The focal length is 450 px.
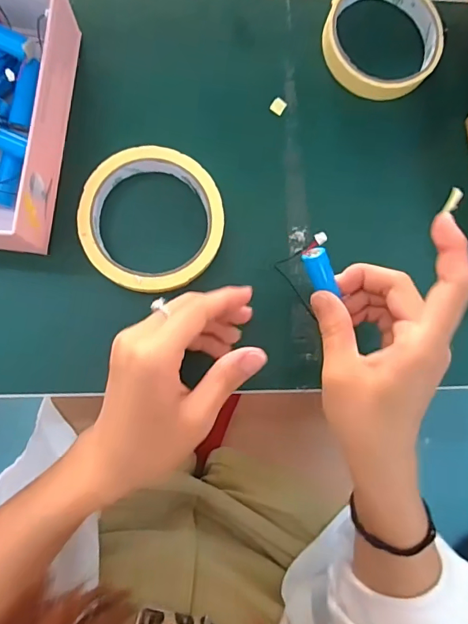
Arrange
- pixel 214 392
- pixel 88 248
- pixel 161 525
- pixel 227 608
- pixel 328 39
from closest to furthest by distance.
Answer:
pixel 214 392, pixel 88 248, pixel 328 39, pixel 227 608, pixel 161 525

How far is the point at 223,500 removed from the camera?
44.7 centimetres

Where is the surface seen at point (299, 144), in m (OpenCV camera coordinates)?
(0.048, -0.123, 0.323)

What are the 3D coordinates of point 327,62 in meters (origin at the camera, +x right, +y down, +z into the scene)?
(0.069, -0.184, 0.323)

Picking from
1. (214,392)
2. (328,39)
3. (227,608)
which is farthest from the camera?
(227,608)

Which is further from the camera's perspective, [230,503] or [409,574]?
[230,503]

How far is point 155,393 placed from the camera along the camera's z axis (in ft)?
0.764

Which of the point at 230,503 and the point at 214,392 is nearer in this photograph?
the point at 214,392

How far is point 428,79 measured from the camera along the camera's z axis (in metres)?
0.326

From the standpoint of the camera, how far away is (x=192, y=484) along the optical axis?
0.448m

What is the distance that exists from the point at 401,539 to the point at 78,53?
1.240ft

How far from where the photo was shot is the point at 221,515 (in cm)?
44.2

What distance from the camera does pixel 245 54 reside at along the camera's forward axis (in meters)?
0.322

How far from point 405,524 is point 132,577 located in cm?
22.0

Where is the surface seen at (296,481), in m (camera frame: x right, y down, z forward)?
(0.063, 0.171, 0.464)

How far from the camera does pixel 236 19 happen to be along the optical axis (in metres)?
0.322

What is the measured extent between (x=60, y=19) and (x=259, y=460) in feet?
1.341

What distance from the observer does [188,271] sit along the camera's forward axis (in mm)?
293

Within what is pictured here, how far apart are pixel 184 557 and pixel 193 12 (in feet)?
1.391

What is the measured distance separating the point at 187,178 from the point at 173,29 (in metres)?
0.118

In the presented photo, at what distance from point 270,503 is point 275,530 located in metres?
0.024

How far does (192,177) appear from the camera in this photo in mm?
300

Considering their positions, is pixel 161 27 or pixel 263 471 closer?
pixel 161 27
